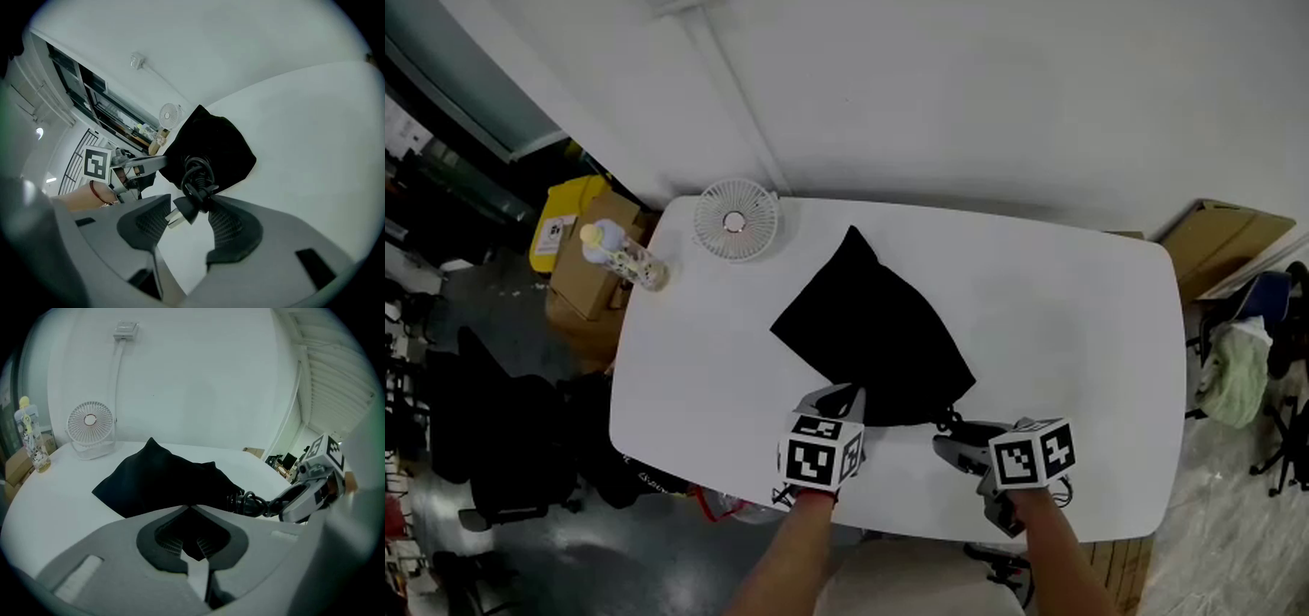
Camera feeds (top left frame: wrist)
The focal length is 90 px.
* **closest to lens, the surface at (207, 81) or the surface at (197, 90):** surface at (207, 81)
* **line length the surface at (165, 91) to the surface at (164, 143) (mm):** 384
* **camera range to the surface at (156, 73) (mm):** 426
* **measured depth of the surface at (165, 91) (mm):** 531
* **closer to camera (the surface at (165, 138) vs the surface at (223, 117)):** surface at (223, 117)
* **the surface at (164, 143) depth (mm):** 704
